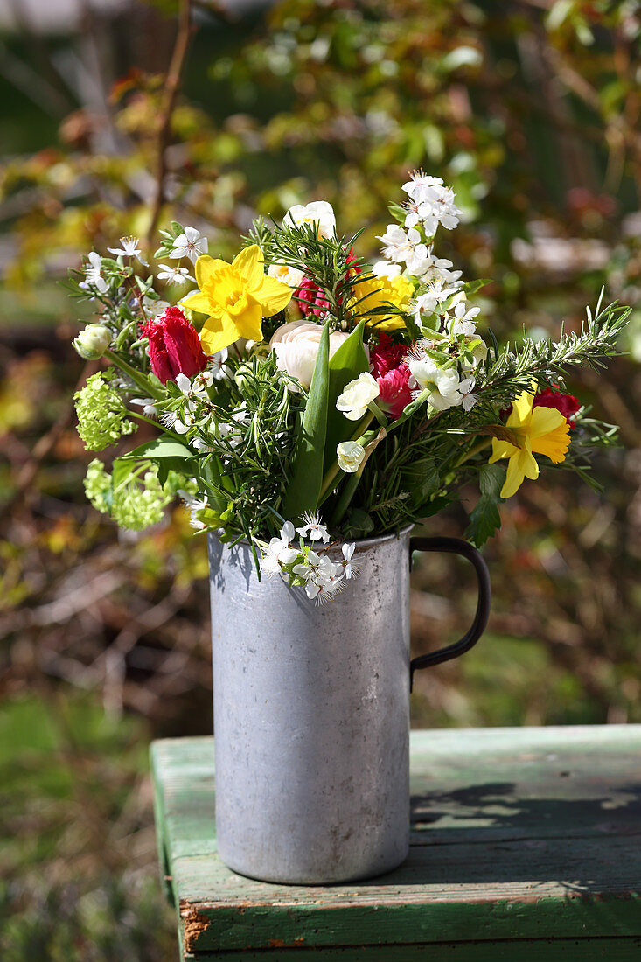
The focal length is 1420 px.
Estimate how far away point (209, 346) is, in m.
0.856
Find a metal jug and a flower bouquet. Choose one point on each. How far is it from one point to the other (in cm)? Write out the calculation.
Metal jug: pixel (317, 713), depth ≈ 89.0 cm
Flower bouquet: pixel (317, 490), depth ≈ 85.4 cm
Gap across the image ≈ 14.0 cm
Depth gap = 89.0 − 85.4 = 3.6 cm
Distance = √(gap across the image² + depth gap²) = √(14.0² + 3.6²) = 14.5 cm
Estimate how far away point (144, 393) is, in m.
0.923
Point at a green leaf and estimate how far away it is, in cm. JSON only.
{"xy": [311, 439], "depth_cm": 84.7}
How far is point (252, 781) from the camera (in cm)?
91.0
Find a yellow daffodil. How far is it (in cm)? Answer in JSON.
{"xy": [530, 442], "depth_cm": 85.8}
